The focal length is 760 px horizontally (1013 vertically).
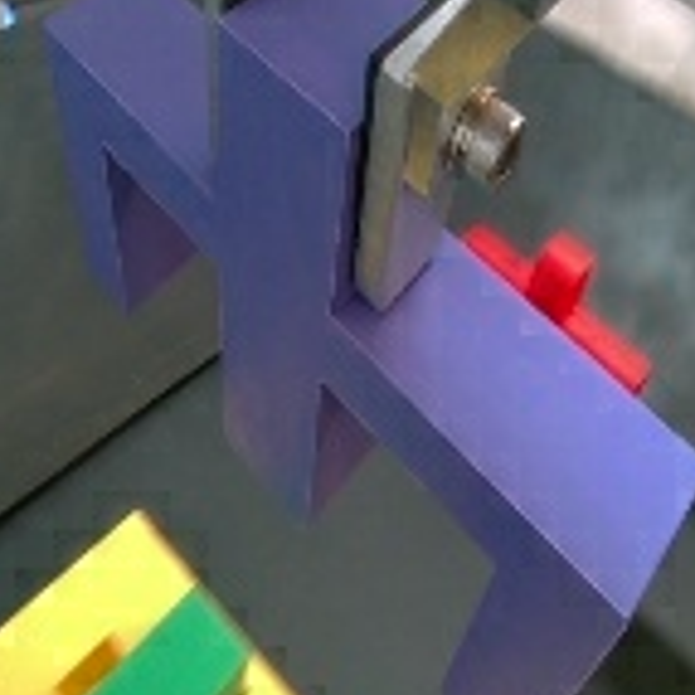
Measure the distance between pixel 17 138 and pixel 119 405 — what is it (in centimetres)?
14.4

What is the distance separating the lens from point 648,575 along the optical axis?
0.127 meters

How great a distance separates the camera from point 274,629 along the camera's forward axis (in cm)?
44.8

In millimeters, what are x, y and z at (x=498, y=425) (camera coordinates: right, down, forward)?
(26, 10, 136)

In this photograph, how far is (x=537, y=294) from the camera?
1.898 ft

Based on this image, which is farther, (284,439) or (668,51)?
(668,51)

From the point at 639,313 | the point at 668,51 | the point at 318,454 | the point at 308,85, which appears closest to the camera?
the point at 308,85

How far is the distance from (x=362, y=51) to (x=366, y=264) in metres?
0.027

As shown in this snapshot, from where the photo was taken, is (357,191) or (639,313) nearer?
(357,191)

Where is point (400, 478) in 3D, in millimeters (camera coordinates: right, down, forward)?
(37, 69, 543)

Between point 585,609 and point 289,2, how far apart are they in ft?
0.297

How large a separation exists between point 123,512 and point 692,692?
0.346 m

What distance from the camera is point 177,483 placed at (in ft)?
1.615

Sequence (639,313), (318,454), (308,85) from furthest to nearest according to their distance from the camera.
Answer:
(639,313) > (318,454) > (308,85)

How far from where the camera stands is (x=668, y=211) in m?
0.638

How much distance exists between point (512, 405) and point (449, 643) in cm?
36.0

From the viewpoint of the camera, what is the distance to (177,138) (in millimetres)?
160

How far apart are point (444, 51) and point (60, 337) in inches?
16.13

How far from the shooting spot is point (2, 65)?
45.0cm

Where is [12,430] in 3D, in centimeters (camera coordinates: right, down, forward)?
(-20.2, 3.7, 44.1)

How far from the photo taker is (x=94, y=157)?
0.184m

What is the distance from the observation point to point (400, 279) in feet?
0.456

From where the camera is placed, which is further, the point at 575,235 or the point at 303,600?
the point at 575,235
